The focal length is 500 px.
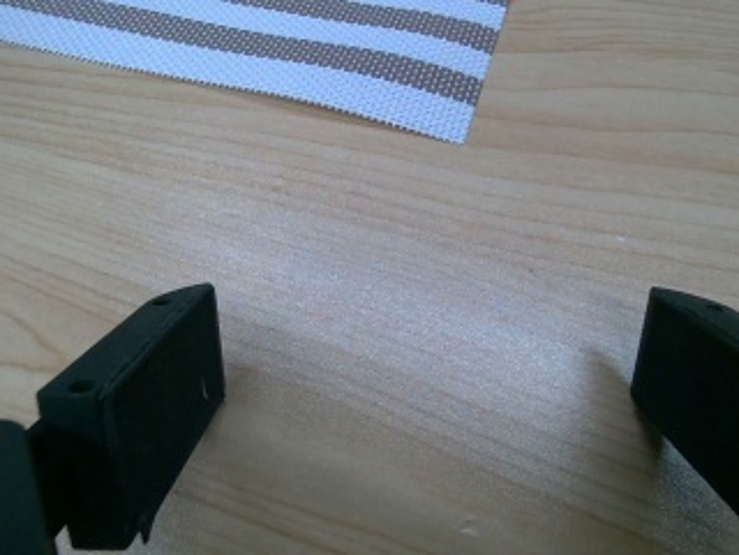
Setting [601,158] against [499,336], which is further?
[601,158]

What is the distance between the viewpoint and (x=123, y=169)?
0.131m

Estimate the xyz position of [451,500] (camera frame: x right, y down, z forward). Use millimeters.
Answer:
(15, 41, 92)

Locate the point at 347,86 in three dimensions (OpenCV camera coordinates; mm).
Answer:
(-6, -54, 143)

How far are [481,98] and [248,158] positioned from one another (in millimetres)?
67

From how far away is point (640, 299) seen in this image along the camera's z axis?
0.362 feet

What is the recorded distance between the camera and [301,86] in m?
0.143

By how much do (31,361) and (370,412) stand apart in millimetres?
73

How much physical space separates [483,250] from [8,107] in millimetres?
138

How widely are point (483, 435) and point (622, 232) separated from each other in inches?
2.38

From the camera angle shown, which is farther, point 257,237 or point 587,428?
point 257,237

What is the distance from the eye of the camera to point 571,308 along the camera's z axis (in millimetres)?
110

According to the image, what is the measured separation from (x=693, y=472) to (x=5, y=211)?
0.539 ft

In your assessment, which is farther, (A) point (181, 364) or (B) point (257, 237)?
(B) point (257, 237)

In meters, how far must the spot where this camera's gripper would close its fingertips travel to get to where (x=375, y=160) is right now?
0.042

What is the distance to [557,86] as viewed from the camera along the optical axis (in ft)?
0.466

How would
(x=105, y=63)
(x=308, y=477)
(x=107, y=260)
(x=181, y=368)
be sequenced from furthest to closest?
(x=105, y=63) → (x=107, y=260) → (x=308, y=477) → (x=181, y=368)

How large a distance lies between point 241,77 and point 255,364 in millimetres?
87

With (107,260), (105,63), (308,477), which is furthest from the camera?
(105,63)

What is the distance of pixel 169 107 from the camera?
0.141m

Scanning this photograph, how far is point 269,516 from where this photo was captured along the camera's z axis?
0.302 ft

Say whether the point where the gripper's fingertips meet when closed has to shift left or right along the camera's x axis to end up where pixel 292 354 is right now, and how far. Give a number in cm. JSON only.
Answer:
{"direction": "left", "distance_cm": 2.8}

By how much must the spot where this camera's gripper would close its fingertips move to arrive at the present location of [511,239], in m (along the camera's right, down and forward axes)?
(0.022, -0.016, 0.006)

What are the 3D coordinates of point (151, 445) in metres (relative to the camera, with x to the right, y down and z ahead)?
(-0.029, 0.022, 0.067)

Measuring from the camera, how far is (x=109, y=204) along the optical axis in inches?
4.97

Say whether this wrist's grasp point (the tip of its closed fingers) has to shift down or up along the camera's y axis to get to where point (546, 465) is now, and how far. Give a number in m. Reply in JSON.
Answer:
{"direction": "down", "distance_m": 0.029}

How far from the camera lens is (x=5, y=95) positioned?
14.5 cm
